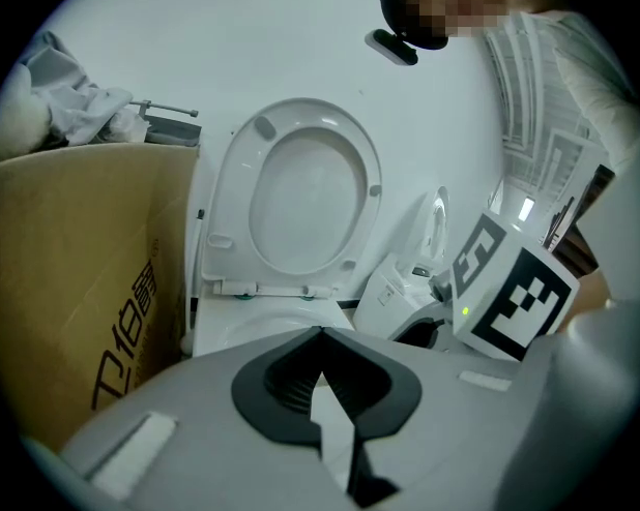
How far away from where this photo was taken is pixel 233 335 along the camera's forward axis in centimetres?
28.5

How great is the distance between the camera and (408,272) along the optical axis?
0.710 meters

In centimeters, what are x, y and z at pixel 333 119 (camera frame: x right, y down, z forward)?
(2.5, -24.6, 22.8)

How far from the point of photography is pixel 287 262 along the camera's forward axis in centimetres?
33.4

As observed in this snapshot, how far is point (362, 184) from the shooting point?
32.4cm

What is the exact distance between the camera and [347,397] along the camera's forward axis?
0.077 meters

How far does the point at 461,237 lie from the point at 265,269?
2136 millimetres

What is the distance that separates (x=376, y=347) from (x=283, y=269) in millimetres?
274

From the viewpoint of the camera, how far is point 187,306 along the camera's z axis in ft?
1.439

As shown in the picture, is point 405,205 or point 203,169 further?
point 405,205

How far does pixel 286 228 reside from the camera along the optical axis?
0.986ft

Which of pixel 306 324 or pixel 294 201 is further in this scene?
pixel 306 324

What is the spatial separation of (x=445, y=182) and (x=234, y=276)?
1.248 metres

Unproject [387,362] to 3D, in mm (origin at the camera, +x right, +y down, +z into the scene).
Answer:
(32, 51, 62)

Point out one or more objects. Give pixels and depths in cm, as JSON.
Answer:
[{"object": "raised lid", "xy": [301, 194], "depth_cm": 28.4}]

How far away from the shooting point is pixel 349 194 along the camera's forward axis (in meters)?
0.328

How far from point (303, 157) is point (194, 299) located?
2.089 ft

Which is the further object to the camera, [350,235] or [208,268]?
[350,235]
